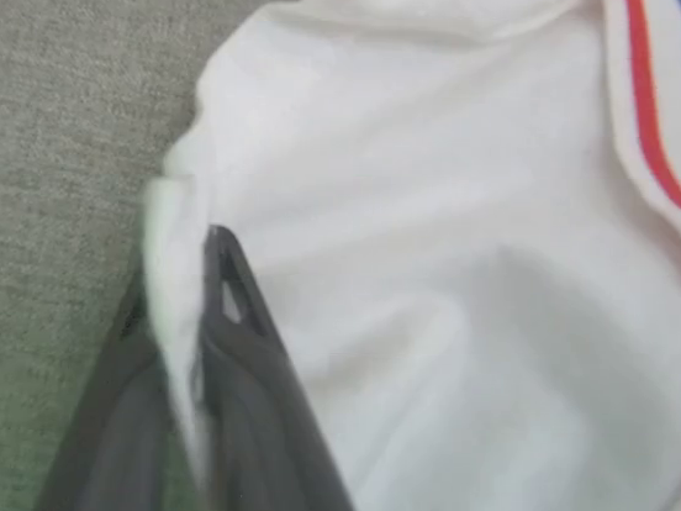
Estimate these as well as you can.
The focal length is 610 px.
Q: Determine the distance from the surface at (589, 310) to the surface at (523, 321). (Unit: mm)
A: approx 14 mm
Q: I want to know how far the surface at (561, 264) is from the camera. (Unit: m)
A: 0.135 m.
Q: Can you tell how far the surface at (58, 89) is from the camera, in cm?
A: Roughly 9.7 cm from the viewpoint.
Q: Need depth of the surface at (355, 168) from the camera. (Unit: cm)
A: Depth: 12.1 cm.
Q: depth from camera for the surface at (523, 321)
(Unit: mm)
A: Looks like 130 mm.
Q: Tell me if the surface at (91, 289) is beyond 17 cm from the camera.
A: No.
